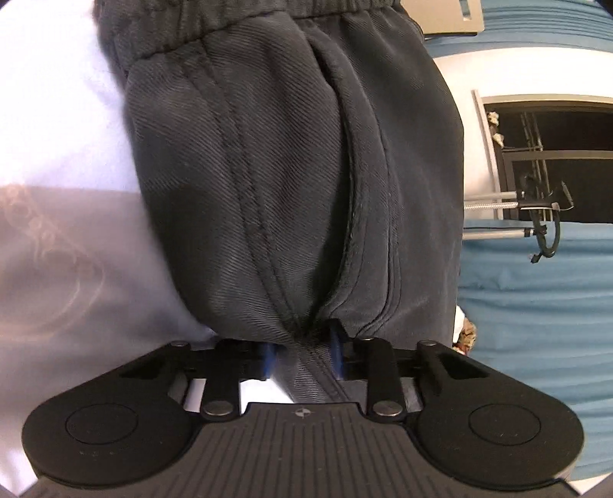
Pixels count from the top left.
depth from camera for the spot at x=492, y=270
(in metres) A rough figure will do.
The spot at x=492, y=270 sits about 1.20 m away.
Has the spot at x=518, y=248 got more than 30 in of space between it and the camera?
Yes
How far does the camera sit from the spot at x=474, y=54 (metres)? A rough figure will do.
Maybe 1.08 m.
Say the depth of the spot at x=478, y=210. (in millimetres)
Close to 1047 mm.
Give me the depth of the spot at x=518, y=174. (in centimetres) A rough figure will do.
It's 117 cm away.
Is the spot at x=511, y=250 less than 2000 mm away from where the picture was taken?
Yes
